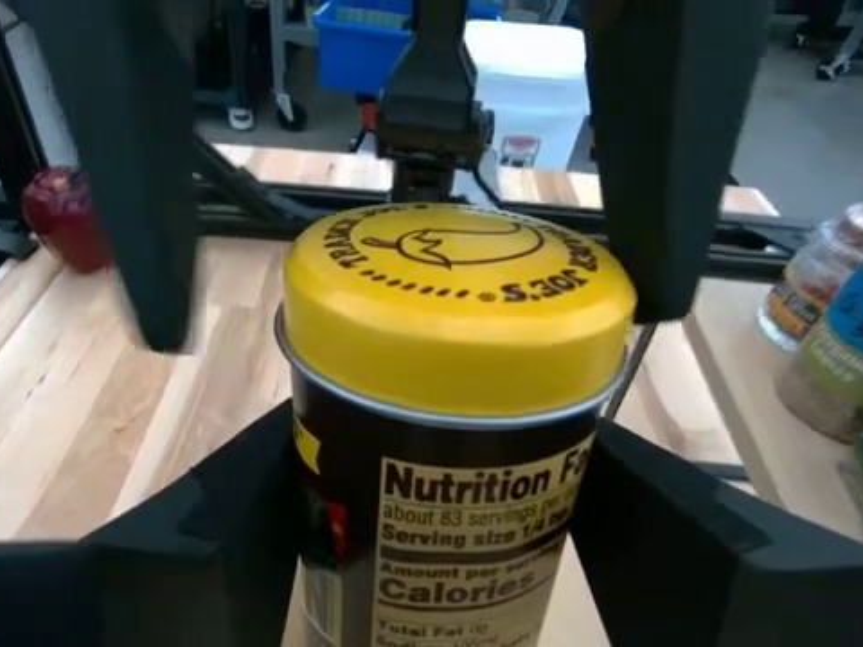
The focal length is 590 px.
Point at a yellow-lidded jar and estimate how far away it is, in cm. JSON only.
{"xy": [453, 326], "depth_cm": 6.5}
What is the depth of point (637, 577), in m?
0.08
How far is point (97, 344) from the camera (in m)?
0.44
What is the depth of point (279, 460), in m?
0.08
